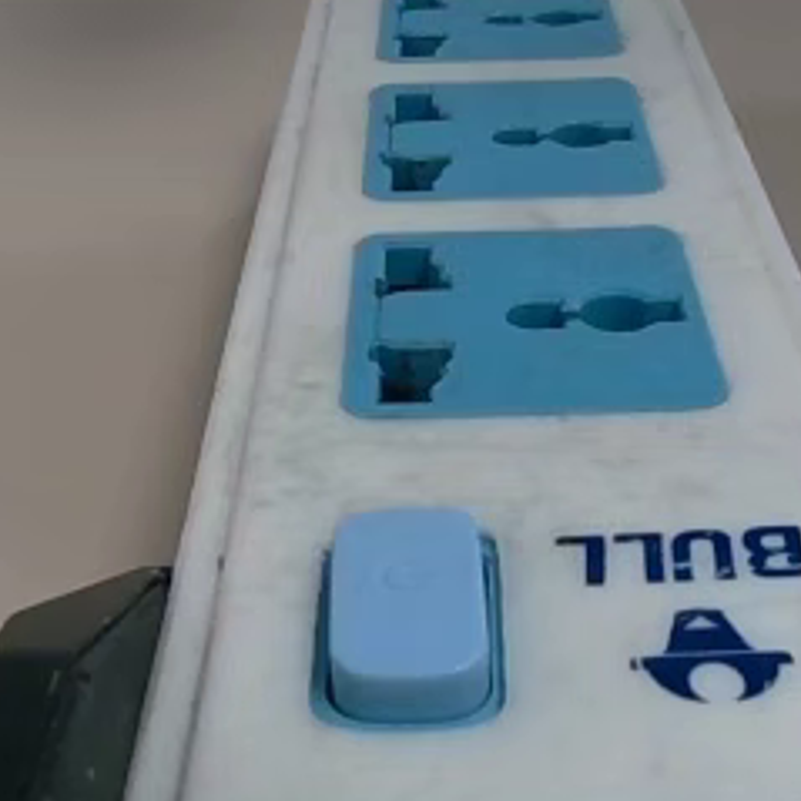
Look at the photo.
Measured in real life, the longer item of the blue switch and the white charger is the white charger.
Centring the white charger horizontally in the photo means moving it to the left.
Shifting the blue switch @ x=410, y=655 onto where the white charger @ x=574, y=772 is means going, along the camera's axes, 0.4 inches right, 0.3 inches down and 0.1 inches back.
